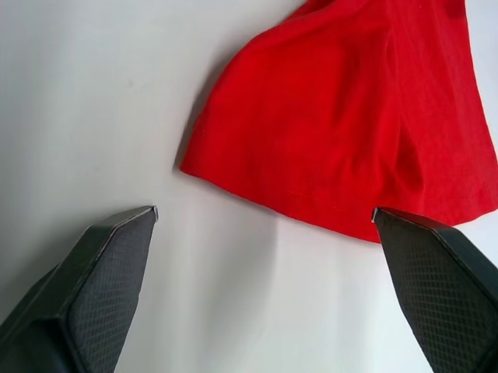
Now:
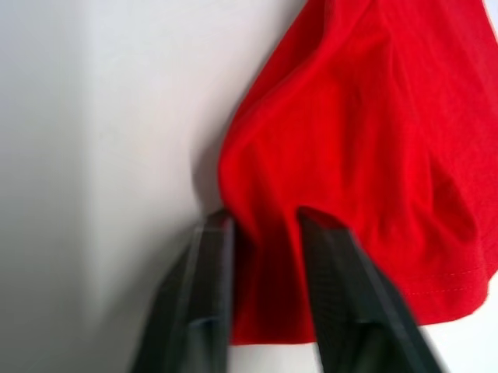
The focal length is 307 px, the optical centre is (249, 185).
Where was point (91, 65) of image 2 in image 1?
out of view
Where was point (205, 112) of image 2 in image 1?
[245, 28]
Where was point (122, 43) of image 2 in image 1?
out of view
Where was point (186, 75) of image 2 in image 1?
out of view
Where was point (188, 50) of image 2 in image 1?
out of view
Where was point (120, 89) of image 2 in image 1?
out of view
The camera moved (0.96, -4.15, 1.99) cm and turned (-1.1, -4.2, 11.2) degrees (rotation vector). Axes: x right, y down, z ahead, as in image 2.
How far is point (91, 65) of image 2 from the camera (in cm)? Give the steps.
Match in image 1: out of view, so can't triangulate
Estimated depth ~ 9.2 cm
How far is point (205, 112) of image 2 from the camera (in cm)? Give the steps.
Match in image 1: (245, 28)
Lens distortion: small
Corrected for the turn = (245, 28) rotated by (1.1, 4.2, -11.2) degrees = (236, 22)
Parallax in y = 22 - 112 = -90 px
Pixels from centre = 22 - 185 = -163 px
Depth = (focal length * move down - pixels from centre * move ahead) / parallax = (307 * (-4.15) - (-163) * 1.99) / (-90) = (-1274.05 - (-324.37)) / (-90) = -949.68 / (-90) = 10.6 cm
